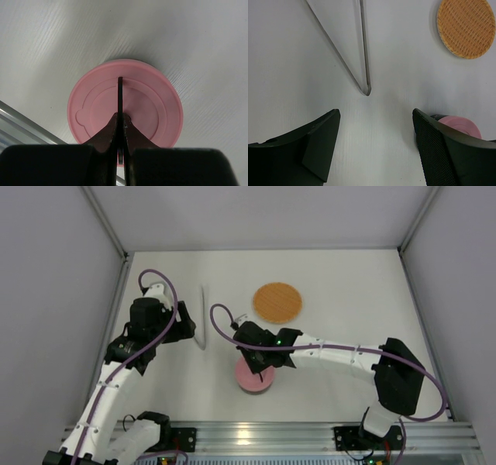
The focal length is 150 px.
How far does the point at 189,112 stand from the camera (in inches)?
8.99

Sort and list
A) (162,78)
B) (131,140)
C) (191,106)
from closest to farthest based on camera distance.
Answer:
(131,140), (162,78), (191,106)

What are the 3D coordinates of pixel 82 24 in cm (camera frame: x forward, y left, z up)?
(20.3, 5.6, 9.4)

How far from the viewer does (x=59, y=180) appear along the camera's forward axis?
1.16 inches

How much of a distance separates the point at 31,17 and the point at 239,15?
0.885 feet

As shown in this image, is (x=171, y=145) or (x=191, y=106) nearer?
(x=171, y=145)

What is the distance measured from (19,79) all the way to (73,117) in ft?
0.453

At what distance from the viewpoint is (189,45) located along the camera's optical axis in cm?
19.9

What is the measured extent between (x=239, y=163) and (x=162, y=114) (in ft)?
0.654

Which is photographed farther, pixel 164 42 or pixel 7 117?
pixel 7 117

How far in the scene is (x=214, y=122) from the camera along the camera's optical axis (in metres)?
0.230

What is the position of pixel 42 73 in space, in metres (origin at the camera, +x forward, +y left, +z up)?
(0.230, 0.125, 0.032)

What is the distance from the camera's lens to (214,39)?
0.194 metres

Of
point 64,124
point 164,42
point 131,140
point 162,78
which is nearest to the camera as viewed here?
point 131,140

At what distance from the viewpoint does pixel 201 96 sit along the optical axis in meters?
0.219

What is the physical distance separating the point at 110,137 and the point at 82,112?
3.51 inches

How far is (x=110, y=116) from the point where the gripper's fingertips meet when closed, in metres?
0.020

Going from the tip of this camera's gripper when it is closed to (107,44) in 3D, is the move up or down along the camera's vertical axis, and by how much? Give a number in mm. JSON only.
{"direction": "up", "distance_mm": 88}

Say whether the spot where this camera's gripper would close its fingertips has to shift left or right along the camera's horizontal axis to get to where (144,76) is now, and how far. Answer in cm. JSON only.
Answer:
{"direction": "right", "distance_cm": 2.4}

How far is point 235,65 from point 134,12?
0.152m

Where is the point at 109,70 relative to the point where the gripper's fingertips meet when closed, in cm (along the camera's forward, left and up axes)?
(-0.1, 1.0, 4.3)

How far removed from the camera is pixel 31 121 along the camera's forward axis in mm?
260

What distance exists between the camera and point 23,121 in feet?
0.852

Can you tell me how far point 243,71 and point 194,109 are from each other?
0.266 feet

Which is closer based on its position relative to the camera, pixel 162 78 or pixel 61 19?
pixel 162 78

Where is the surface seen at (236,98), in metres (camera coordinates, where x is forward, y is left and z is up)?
(0.215, -0.161, -0.007)

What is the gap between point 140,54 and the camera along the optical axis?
0.209 meters
